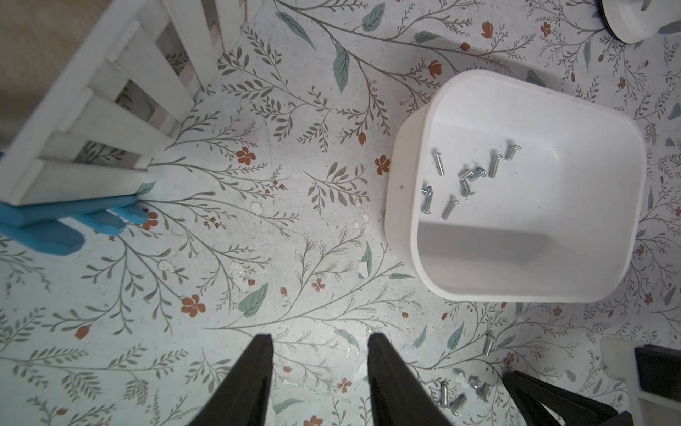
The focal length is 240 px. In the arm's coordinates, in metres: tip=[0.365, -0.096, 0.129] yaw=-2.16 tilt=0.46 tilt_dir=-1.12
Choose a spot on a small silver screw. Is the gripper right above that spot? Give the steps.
Small silver screw: at (514, 148)
Where the gripper would land: (292, 260)
Gap right in the picture ~ 0.236 m
Gap up in the picture ~ 0.100 m
Picture right, in the arm's axes = (cos(yaw), sin(yaw)) = (cos(-2.16), sin(-2.16)) = (-0.556, -0.831)
Picture up, in the arm's axes = (-sin(yaw), cos(yaw)) = (0.831, -0.556)
Move = gap right * picture right + gap up * picture up = 0.236 * (-0.556, -0.831) + 0.100 * (0.831, -0.556) = (-0.048, -0.252) m
New position = tip + move = (0.365, -0.096) + (-0.048, -0.252) = (0.317, -0.348) m
Length of the move = sqrt((-0.048)**2 + (-0.252)**2) = 0.257 m
Lined up (within 0.02 m)? 0.257 >= 0.02, so no
